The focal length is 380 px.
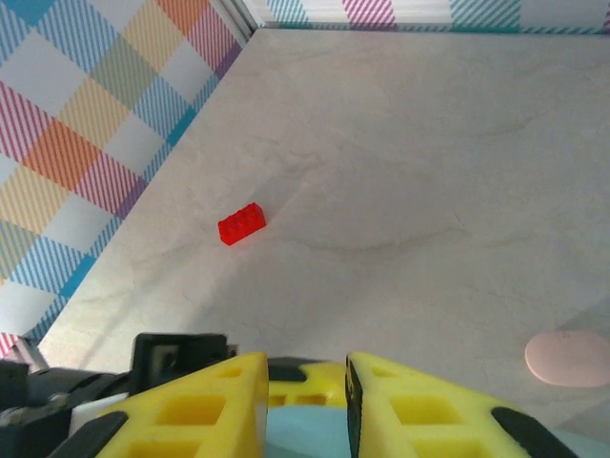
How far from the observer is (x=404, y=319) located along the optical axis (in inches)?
14.84

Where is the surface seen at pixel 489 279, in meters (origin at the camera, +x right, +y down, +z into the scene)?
(0.181, 0.047, 0.357)

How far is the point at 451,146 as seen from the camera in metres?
0.437

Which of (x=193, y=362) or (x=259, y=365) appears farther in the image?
(x=193, y=362)

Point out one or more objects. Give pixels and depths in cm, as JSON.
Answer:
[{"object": "table", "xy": [400, 172], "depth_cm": 45.3}]

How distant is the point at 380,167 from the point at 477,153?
0.110 meters

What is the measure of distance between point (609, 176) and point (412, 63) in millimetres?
283

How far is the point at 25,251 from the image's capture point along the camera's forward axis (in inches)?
24.17

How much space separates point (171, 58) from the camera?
2.277 ft

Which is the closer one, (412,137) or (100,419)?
(100,419)

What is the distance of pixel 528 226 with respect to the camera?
362 mm

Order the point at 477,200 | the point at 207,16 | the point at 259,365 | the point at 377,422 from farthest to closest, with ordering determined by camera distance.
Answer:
the point at 207,16 → the point at 477,200 → the point at 259,365 → the point at 377,422

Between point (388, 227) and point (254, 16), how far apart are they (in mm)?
569

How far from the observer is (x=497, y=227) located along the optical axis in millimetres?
374

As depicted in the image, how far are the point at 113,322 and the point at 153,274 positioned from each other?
0.093 metres

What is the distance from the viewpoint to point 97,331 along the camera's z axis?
22.45 inches

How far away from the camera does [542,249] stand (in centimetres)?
34.7

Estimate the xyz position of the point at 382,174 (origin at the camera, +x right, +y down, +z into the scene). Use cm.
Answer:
(10.1, -6.9, 46.3)
